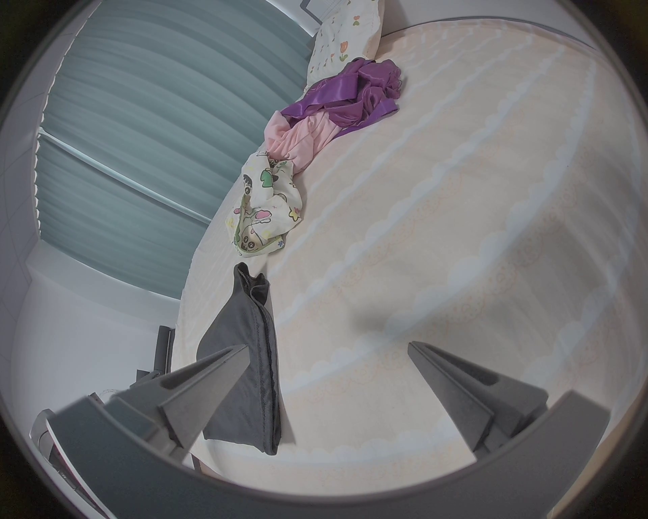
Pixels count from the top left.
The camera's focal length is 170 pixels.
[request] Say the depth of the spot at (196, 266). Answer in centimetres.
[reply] Approx. 95.8 centimetres
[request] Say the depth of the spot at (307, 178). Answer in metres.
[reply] Approx. 0.297 metres
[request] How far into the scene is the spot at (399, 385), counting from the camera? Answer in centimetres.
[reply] Approx. 9.7 centimetres
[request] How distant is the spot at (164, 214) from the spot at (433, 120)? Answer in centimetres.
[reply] Approx. 204.8 centimetres
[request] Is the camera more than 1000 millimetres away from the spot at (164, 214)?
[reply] Yes
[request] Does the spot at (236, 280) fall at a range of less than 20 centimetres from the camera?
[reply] No
